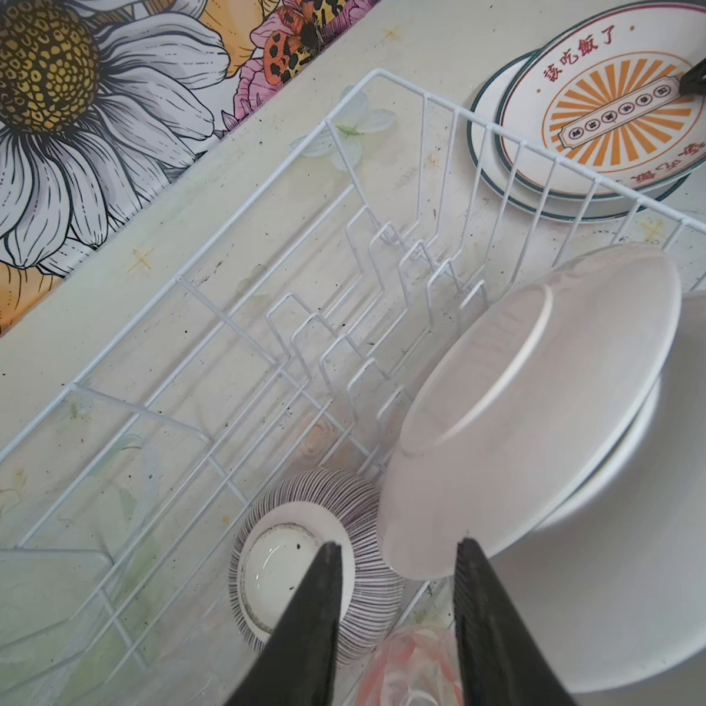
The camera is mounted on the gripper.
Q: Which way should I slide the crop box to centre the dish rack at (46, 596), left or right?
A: left
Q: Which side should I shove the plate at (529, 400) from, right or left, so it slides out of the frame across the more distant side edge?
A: right
